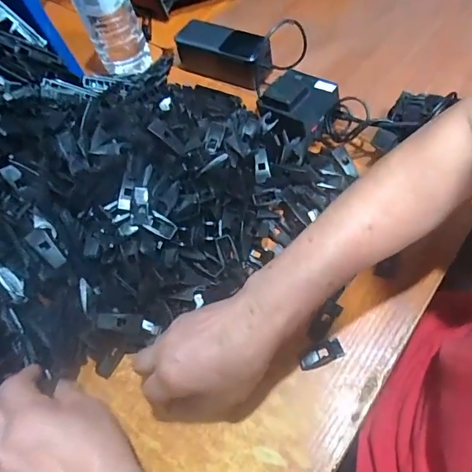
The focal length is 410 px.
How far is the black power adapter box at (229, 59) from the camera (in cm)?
57.8
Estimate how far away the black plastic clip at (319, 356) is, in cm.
38.1
